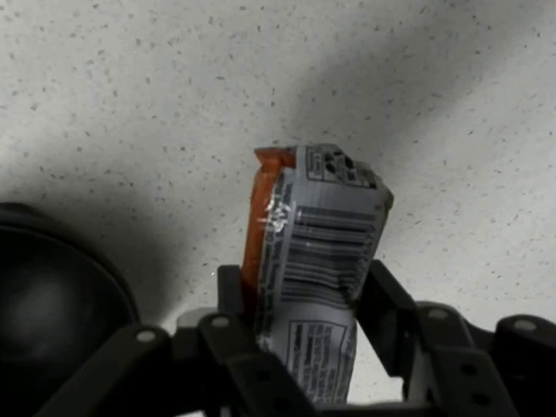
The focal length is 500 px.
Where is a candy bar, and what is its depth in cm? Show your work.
Pixel: (318, 269)
Edges: (242, 264), (366, 279)
Size in pixels = √((366 − 242)² + (279 − 264)²) = 125 px
Physical size ≈ 3.7 cm
Depth = focal length × physical size / size in pixels = 500 × 3.7 / 125 = 14.8 cm
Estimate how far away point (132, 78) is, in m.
0.236
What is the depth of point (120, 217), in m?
0.264
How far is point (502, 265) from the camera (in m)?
0.337
